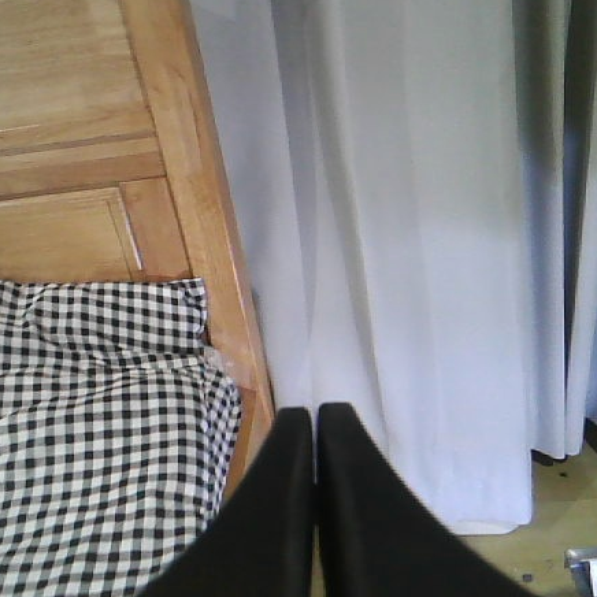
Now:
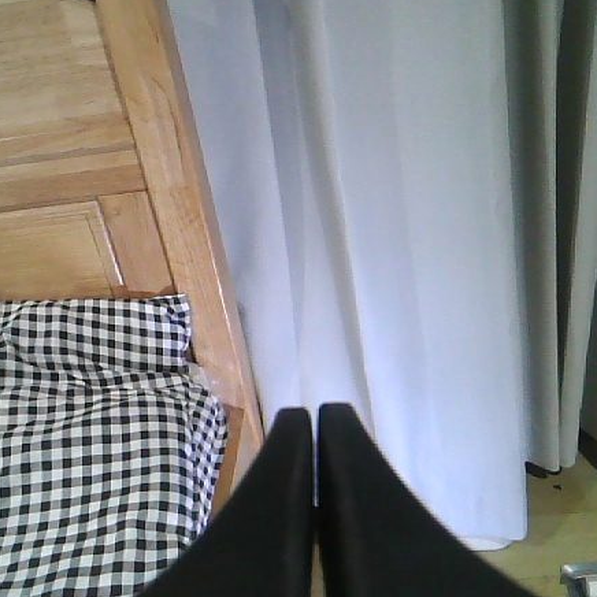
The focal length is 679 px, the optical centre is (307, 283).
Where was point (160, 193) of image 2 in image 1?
[179, 180]
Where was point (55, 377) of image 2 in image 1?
[76, 356]
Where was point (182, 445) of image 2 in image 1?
[199, 421]
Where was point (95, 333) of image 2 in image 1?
[114, 315]
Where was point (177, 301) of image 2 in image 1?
[193, 285]
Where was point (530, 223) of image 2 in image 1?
[538, 214]
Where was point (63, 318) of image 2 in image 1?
[84, 300]
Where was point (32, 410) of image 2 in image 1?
[55, 386]
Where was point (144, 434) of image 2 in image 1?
[162, 410]
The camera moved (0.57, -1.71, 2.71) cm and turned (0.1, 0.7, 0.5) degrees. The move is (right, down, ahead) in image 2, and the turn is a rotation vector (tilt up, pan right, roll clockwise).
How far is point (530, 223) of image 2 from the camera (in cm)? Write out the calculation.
Same point in image 1: (538, 214)
Lens distortion: small
With the camera's turn undone = (538, 214) rotated by (-0.1, -0.7, -0.5) degrees = (528, 214)
Parallax in y = 214 - 223 = -9 px, too small to triangulate
Depth ≈ 104.6 cm
